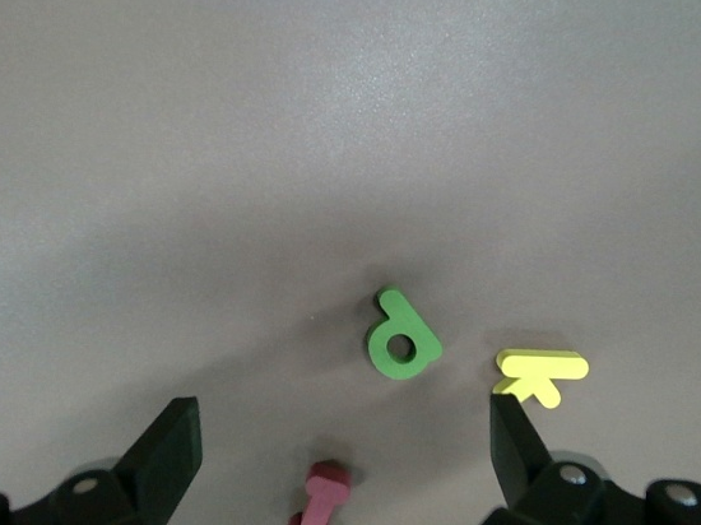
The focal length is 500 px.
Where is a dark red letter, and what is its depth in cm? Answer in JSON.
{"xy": [323, 488], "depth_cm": 18.2}
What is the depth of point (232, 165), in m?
0.173
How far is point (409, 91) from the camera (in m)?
0.172
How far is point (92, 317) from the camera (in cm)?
17.8
